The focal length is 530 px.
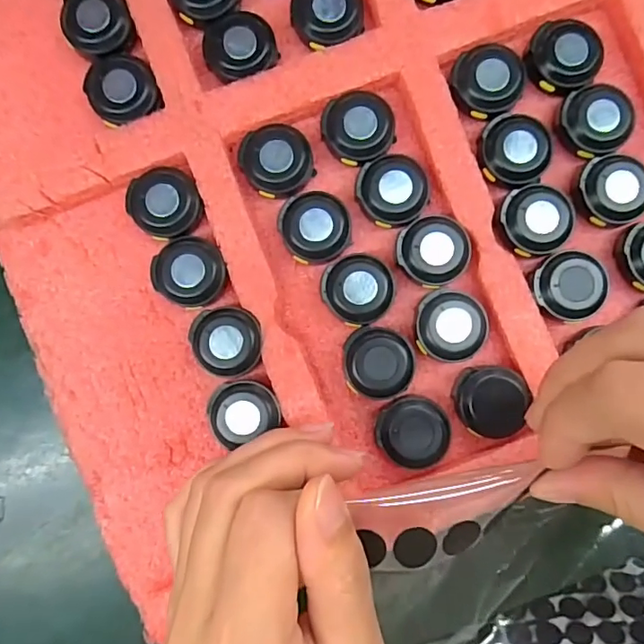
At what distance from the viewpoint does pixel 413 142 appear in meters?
0.24

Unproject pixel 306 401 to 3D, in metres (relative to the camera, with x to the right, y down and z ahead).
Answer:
(-0.006, 0.033, 0.219)

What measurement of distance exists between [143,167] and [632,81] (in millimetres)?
216

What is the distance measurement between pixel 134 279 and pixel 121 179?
4.2 centimetres

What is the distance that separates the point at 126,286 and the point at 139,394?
0.05m

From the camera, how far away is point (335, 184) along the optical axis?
9.21 inches

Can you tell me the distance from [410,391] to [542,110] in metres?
0.14

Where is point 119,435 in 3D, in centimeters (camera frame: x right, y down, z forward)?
(-8.7, 4.9, 22.9)

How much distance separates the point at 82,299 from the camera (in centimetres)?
23.2

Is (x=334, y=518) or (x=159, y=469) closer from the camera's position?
(x=334, y=518)

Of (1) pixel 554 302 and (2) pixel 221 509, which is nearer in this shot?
(2) pixel 221 509

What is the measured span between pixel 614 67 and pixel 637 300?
10.4 cm

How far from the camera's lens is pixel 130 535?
227 millimetres

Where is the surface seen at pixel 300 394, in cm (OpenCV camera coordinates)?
(-0.9, 3.0, 21.9)

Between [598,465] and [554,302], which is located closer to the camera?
[598,465]

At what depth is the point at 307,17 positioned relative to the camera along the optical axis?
226mm

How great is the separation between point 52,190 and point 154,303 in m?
0.06

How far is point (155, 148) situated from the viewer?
0.23m

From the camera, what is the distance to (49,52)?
0.767 ft

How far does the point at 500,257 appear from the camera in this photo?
222 mm

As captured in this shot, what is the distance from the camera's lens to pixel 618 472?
15.7cm
